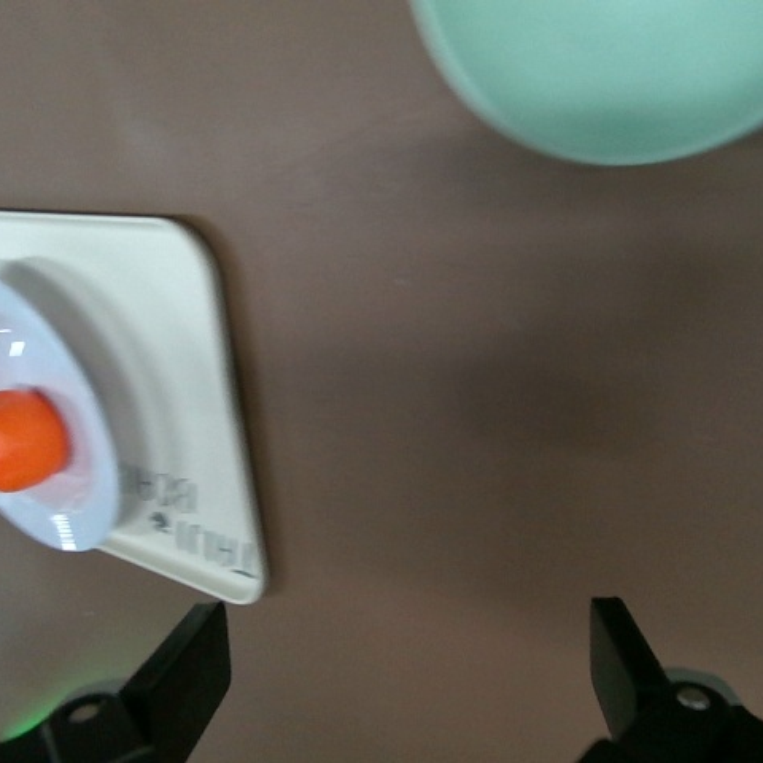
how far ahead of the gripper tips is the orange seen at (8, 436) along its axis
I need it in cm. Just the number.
27.0
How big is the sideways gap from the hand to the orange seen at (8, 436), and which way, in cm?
left 30.0
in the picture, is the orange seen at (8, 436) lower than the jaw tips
no
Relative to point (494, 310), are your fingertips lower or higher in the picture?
lower
